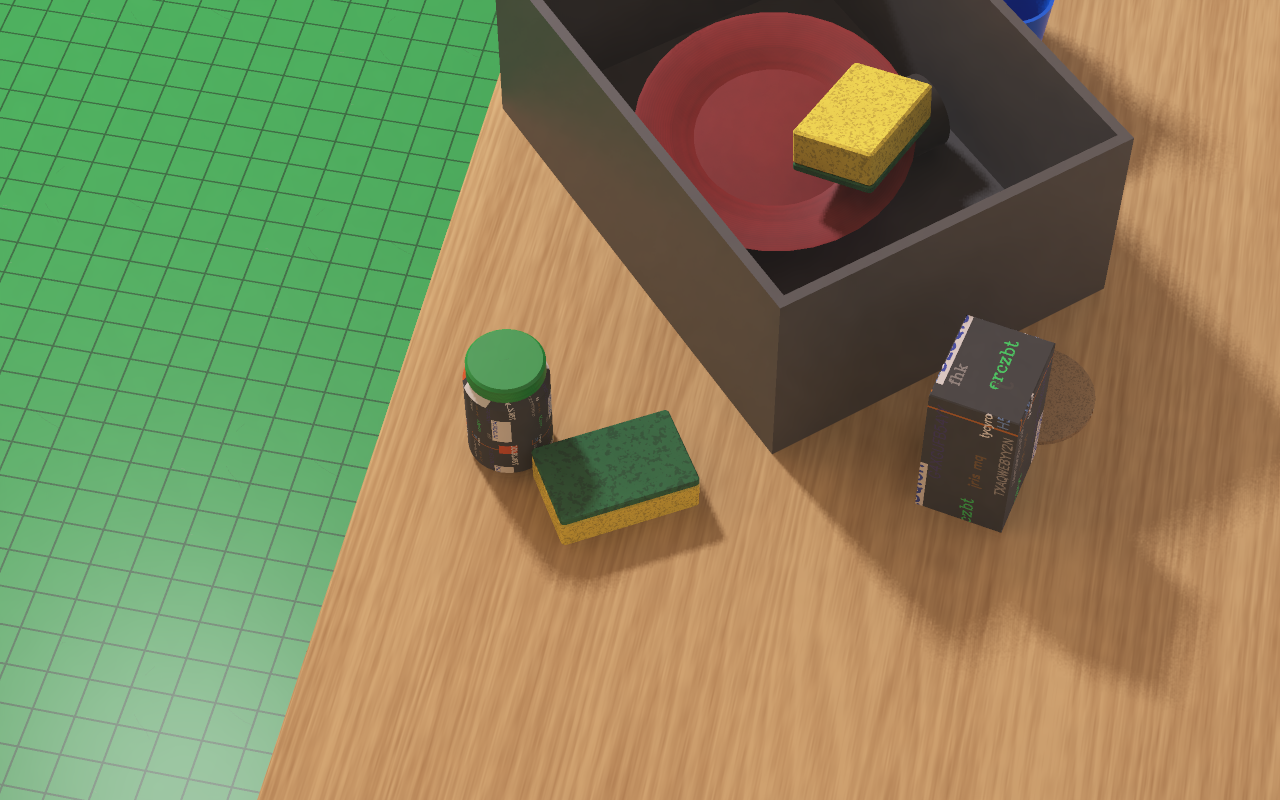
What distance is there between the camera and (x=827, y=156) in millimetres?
2079

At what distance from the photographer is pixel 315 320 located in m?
3.237

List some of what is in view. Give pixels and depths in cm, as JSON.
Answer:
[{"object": "box", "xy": [983, 422], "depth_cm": 193.3}, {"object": "jar", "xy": [507, 399], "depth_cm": 198.3}]

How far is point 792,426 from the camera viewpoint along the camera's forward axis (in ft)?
6.736

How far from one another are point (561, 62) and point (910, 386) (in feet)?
1.159

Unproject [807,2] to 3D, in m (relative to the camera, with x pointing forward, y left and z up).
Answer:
(2.338, -0.138, 0.328)

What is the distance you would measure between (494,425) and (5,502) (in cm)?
123.5

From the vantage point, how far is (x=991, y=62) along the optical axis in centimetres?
214.4

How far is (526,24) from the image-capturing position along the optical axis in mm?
2137

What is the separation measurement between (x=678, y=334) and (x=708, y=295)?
0.320 feet

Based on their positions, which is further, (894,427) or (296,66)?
(296,66)

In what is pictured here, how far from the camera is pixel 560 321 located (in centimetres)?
214.1

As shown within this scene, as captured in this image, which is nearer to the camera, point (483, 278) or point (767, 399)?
point (767, 399)

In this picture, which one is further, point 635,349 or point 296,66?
point 296,66

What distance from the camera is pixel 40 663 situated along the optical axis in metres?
2.964

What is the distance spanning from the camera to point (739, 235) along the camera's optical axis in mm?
2110

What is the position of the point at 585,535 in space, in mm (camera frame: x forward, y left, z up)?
(2016, 39, -96)

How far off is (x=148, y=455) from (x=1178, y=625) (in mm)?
1472
